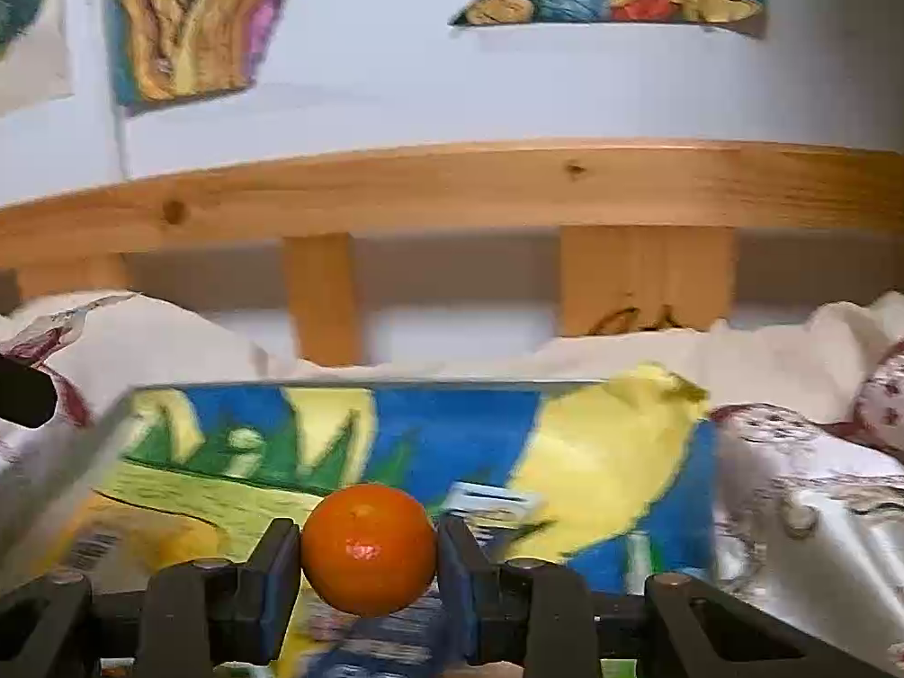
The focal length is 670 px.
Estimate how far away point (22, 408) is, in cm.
16.6
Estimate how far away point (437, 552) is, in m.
0.133
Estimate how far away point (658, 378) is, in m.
0.312
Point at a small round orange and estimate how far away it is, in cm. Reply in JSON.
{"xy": [368, 543], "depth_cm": 13.2}
